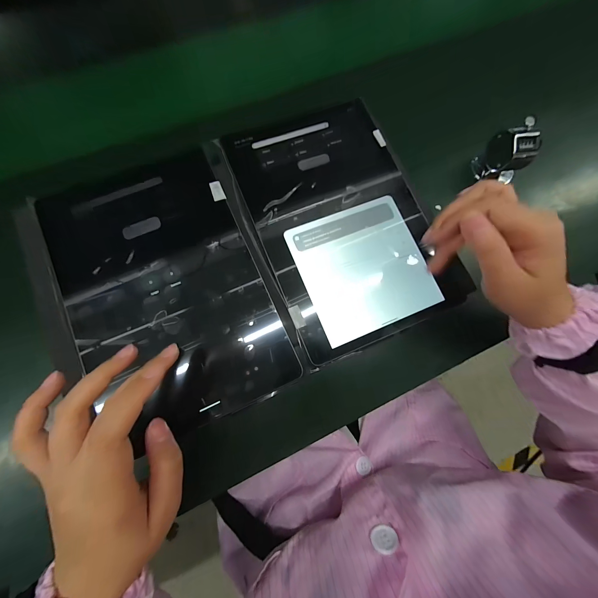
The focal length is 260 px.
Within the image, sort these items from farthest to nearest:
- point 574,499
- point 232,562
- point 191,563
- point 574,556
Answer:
point 191,563 → point 232,562 → point 574,499 → point 574,556

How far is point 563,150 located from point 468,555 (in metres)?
0.89

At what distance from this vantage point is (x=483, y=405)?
93.3 centimetres

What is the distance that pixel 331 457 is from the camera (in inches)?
12.28

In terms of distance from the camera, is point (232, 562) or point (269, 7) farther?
point (269, 7)

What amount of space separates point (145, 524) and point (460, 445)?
1.189 feet

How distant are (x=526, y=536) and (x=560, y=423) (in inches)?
5.04

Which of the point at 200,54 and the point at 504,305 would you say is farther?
the point at 200,54

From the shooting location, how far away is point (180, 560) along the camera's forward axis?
792mm

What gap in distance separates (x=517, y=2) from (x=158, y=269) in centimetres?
167.9

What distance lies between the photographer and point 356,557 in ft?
0.60

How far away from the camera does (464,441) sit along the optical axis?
0.36 meters

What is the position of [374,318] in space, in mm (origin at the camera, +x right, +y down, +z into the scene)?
(72, 19, 247)

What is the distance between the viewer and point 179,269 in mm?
432

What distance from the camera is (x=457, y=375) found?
0.98 meters

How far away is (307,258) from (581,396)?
0.26m

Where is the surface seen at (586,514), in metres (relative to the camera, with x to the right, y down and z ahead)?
(0.191, 0.143, 0.173)

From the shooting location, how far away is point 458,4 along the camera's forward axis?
1.15m

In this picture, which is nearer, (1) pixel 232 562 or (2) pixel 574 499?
(2) pixel 574 499

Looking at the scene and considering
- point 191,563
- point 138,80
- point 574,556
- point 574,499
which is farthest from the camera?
point 191,563

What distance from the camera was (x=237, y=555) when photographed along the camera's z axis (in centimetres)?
33.7

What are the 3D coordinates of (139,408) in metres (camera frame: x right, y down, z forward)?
(-0.088, 0.060, 0.143)

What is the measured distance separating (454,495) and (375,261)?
0.20m
